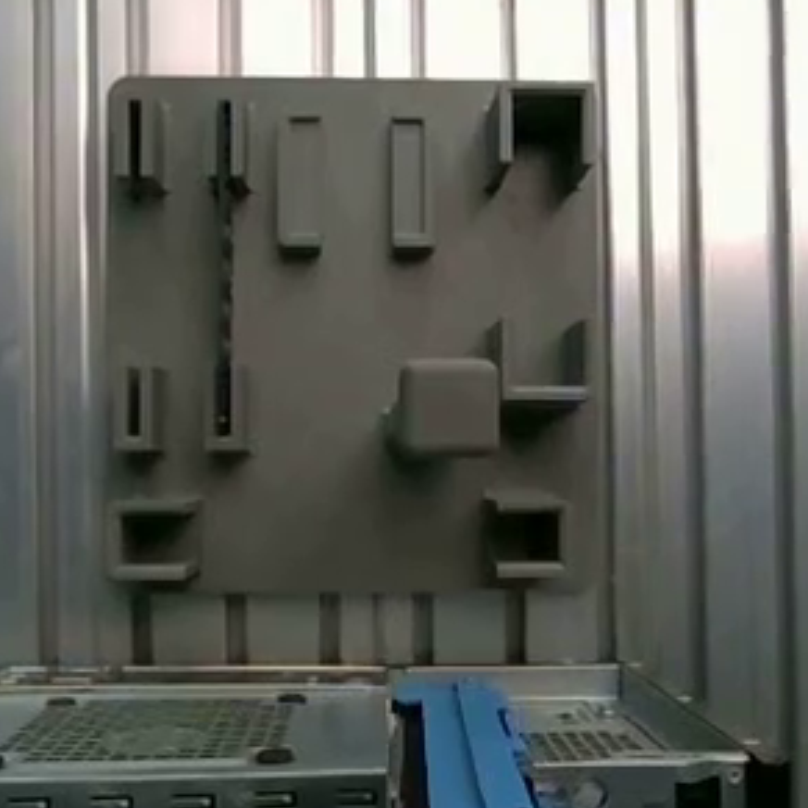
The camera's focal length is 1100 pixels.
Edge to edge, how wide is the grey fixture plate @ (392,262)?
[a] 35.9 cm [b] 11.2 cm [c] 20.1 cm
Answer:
c
